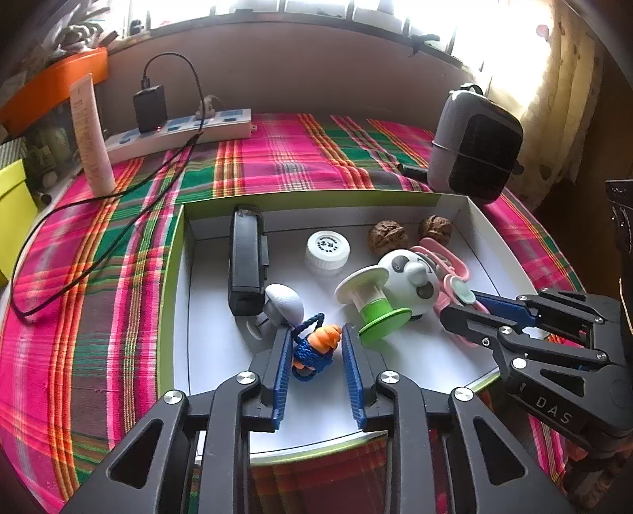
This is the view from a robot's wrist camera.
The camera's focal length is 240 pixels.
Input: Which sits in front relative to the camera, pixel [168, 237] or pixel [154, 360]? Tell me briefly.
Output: It's pixel [154, 360].
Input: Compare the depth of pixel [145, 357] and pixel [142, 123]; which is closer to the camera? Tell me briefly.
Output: Pixel [145, 357] is closer to the camera.
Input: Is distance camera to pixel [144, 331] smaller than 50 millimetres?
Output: No.
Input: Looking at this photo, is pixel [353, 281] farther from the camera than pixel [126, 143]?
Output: No.
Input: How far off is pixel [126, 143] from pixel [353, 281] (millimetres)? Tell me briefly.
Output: About 352 millimetres apart.
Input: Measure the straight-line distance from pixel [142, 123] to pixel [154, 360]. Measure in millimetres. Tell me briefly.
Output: Roughly 324 millimetres.
